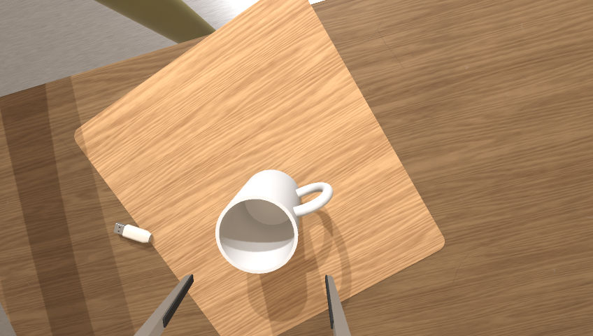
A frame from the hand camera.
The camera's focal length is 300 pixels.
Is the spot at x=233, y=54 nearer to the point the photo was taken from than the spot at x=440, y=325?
Yep

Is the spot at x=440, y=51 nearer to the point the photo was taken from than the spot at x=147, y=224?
Yep

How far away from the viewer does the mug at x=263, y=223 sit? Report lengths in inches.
13.7

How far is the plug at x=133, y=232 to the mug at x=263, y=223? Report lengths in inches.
6.0

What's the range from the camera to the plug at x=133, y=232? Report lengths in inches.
13.8

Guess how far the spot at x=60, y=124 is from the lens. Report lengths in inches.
13.4

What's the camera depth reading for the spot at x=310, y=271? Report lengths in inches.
14.3

